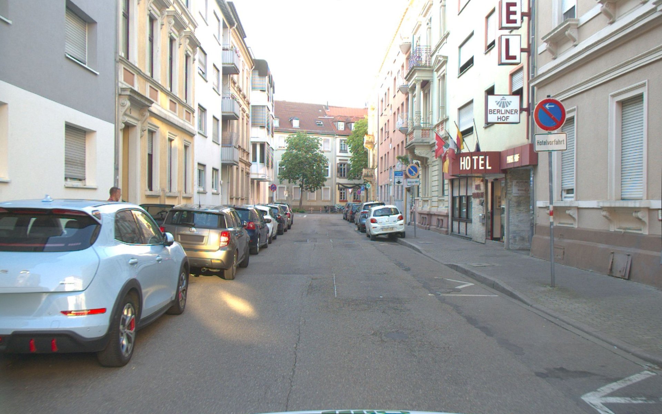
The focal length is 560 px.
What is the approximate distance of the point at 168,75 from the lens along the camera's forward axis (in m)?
20.9

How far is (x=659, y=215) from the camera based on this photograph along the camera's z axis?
402 inches

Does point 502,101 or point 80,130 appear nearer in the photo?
point 80,130

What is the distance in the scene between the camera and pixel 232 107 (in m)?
32.7

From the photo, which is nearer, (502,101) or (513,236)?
(502,101)

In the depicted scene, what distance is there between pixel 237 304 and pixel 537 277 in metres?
6.11

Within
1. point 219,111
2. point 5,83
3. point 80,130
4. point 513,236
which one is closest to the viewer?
point 5,83

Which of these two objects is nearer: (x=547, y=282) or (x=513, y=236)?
(x=547, y=282)

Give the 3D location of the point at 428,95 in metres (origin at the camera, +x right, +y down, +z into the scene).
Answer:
(5.35, -6.05, 32.56)

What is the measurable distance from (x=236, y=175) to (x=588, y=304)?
103ft

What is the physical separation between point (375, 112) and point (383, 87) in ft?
27.4

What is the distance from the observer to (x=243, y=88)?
137ft

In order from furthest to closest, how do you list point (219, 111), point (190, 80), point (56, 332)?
point (219, 111)
point (190, 80)
point (56, 332)

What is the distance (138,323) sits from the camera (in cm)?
571

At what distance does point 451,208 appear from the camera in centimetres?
2619

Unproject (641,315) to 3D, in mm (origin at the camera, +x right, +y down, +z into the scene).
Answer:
(4261, 1489, 7766)

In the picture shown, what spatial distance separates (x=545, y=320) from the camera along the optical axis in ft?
25.6

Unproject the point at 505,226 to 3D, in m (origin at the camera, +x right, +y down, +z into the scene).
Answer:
(5.67, 0.72, 18.63)

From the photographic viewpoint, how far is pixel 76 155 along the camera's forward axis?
13472 mm

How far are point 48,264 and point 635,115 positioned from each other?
10.9 metres

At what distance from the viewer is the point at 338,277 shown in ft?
39.3

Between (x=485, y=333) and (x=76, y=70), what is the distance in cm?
1080

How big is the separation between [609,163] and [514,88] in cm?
686
